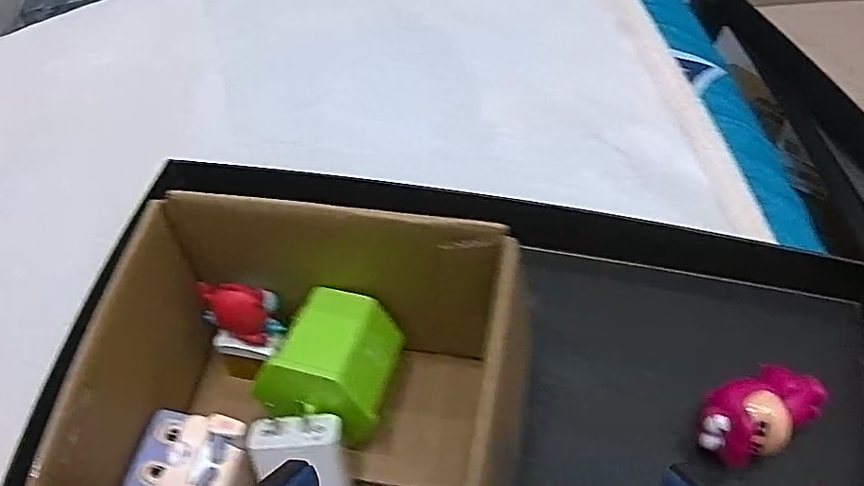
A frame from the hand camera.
From the camera's view, which side of the pink figurine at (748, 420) should you push, right or left, to slide it toward the green block at (343, 347)? -> right
In image coordinates where x increases rightward, what sign, positive or negative, does the horizontal displacement from the green block at (343, 347) to the pink figurine have? -> positive
